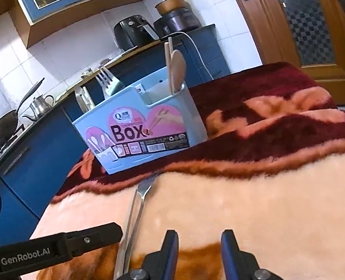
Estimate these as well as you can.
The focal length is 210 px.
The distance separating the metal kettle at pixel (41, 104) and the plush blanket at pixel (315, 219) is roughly 133.6 cm.
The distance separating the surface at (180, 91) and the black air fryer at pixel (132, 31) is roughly 119.7 cm.
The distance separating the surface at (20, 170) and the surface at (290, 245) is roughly 88.1 cm.
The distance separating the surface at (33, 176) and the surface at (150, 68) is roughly 78.0 cm.
